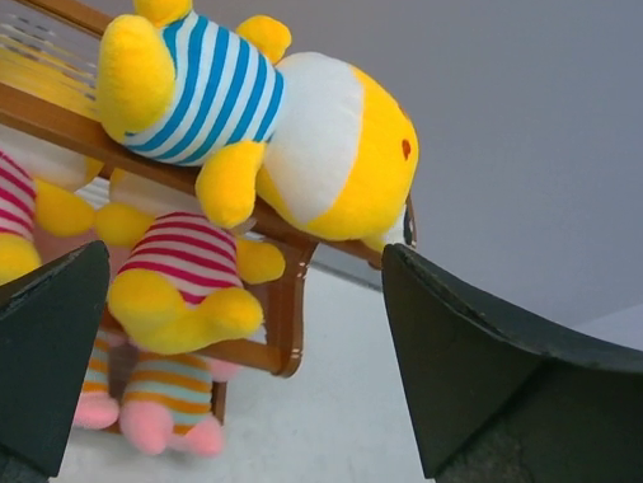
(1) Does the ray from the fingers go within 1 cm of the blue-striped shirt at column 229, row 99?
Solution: no
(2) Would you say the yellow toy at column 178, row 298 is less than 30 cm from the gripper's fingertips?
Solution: yes
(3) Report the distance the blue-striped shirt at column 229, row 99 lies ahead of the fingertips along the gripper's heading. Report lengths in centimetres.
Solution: 10.4 cm
